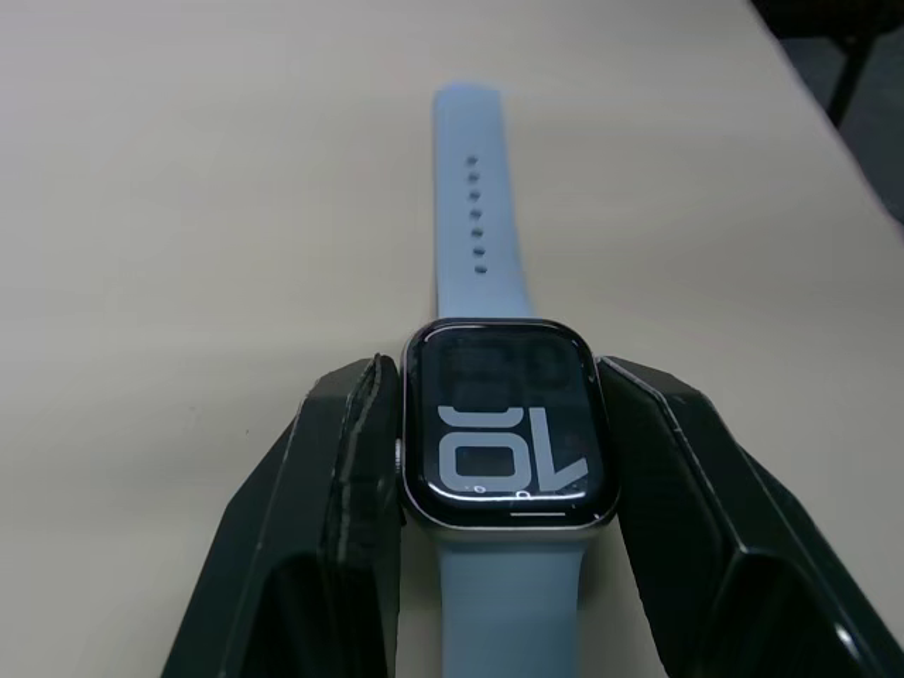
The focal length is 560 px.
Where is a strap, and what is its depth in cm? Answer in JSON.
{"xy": [478, 262], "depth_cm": 12.4}
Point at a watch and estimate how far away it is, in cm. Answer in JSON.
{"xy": [506, 472], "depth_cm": 8.3}
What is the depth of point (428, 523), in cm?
8.1
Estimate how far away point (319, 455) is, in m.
0.064
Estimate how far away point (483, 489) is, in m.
0.081
